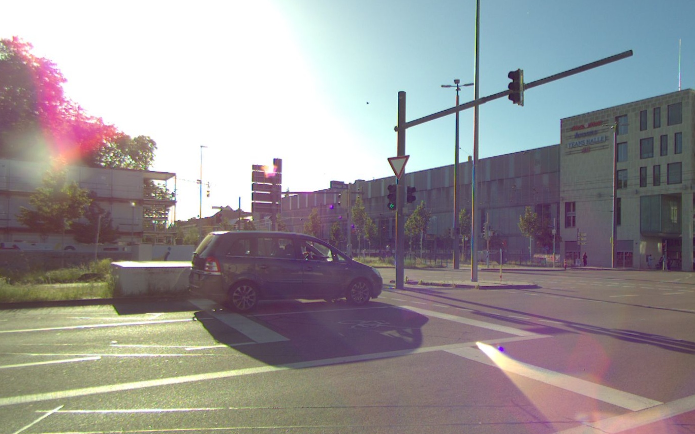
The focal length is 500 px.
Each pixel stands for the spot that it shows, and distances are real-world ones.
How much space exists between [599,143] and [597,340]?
68647mm

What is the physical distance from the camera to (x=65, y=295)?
11.1 m

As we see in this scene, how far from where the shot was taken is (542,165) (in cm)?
7522

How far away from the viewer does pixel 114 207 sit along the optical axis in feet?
151

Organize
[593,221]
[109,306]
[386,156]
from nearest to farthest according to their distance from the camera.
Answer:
1. [109,306]
2. [386,156]
3. [593,221]

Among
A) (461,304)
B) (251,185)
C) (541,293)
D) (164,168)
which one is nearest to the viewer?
(461,304)

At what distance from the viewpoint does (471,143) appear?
19726 millimetres

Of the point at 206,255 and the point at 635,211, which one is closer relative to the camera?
the point at 206,255

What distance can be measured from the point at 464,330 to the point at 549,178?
72501mm

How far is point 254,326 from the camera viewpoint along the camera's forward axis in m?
8.25

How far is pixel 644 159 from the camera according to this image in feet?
205

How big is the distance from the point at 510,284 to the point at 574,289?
7.13 ft

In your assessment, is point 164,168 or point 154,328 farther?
point 164,168

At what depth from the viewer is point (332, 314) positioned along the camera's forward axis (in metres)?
9.42

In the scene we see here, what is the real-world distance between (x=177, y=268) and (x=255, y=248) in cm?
160

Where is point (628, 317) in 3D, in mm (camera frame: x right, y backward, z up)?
(5680, -9741, -1958)

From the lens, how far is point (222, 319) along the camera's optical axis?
8.94 metres

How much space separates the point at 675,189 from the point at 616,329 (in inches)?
2491

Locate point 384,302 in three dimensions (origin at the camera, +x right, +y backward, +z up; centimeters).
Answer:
(84, -1132, -189)

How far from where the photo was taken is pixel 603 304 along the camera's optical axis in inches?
466

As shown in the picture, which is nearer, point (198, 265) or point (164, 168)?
point (198, 265)

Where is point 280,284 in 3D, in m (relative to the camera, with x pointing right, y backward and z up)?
(-1.40, -10.58, -1.36)

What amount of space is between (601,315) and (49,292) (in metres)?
11.8
